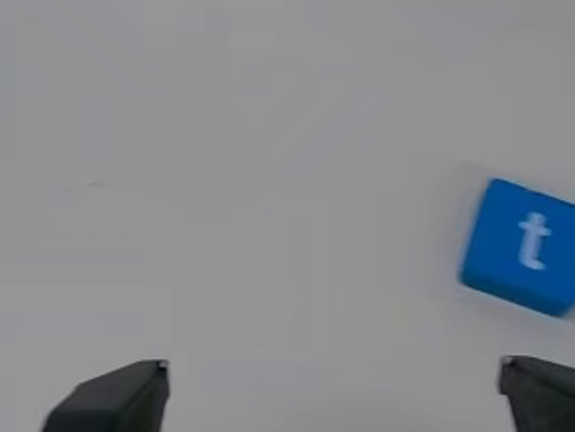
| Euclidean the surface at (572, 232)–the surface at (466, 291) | 32mm. |
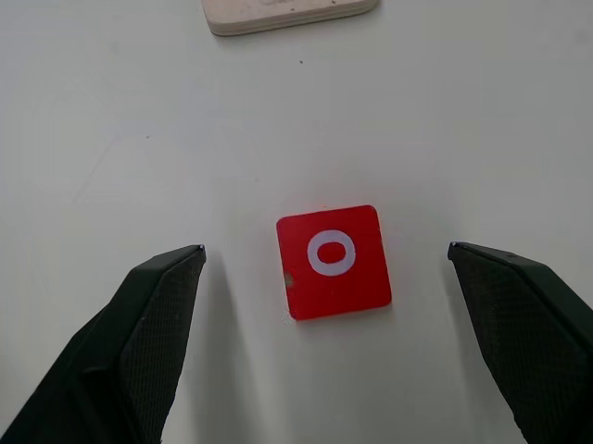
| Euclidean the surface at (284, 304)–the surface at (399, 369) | 39mm. |
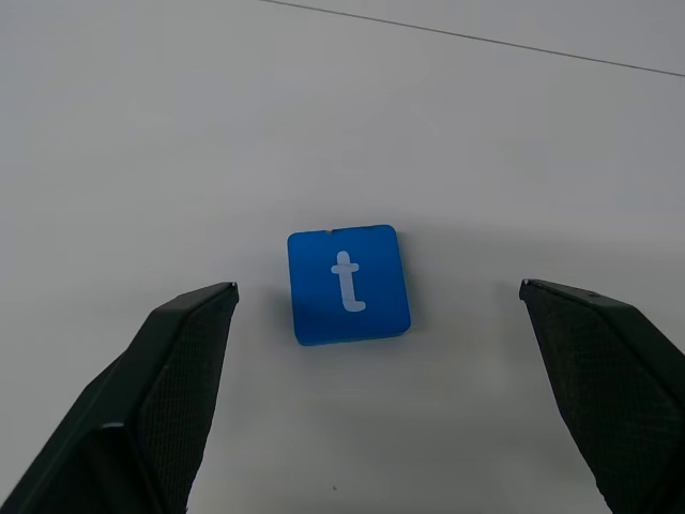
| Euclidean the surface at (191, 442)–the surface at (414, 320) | 70mm. |
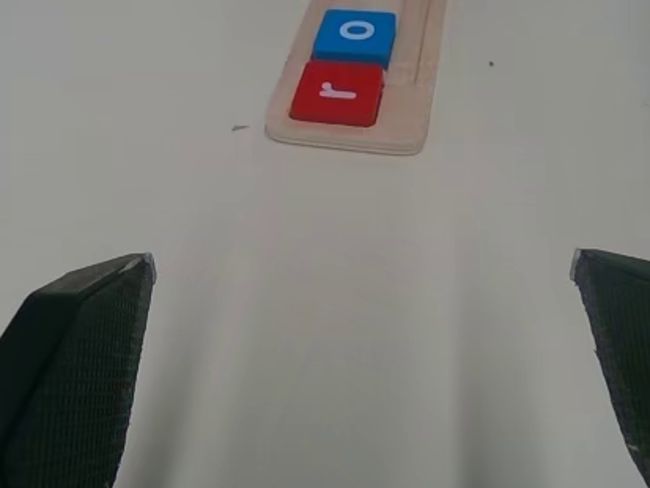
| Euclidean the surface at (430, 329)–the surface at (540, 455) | 49mm. |
